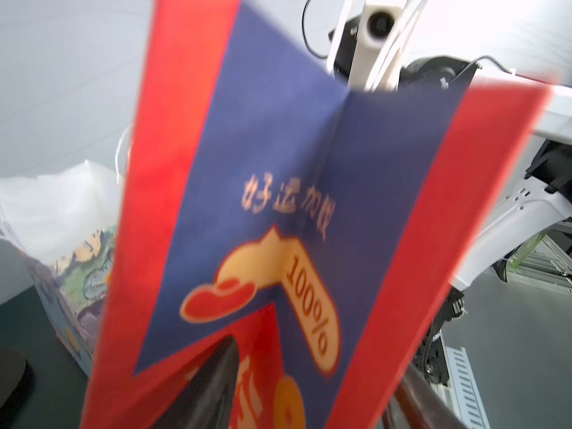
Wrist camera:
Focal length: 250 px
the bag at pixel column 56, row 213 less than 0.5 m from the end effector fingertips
Yes.
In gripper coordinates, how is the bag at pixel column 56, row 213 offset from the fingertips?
0.344 m left; 0.067 m down; 0.237 m forward.
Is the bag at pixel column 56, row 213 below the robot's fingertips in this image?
No.
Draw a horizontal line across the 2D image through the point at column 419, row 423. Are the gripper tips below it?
No.
